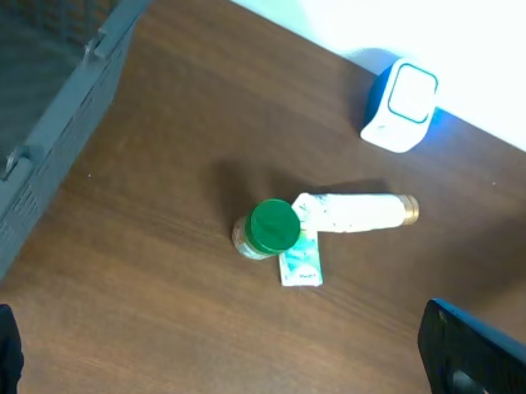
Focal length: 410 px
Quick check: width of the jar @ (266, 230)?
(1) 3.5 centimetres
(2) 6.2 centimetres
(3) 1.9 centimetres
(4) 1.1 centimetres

(2)

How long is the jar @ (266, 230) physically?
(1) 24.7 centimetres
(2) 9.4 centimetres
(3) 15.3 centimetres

(2)

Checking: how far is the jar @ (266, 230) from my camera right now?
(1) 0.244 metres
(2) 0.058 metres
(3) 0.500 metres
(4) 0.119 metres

(3)

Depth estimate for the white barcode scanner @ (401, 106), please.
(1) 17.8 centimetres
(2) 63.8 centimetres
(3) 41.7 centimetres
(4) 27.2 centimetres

(2)

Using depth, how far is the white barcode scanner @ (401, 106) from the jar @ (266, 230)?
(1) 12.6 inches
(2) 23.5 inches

(1)

